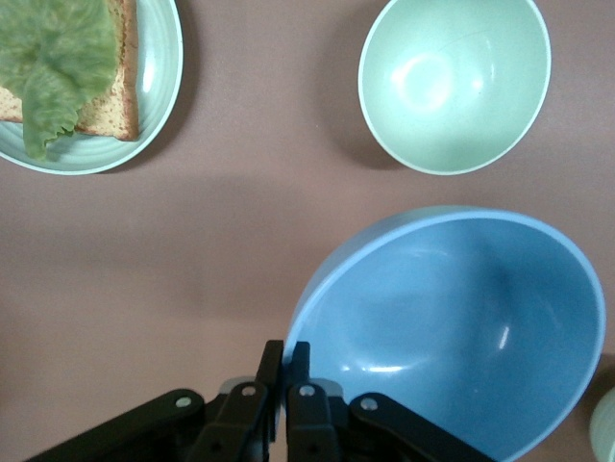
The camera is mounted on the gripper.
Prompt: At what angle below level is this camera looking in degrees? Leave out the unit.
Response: 74

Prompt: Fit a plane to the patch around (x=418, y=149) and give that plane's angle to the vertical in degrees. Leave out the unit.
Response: 33

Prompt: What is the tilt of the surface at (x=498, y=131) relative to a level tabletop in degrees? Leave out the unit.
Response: 64

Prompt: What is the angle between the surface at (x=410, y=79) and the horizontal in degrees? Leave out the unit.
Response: 5

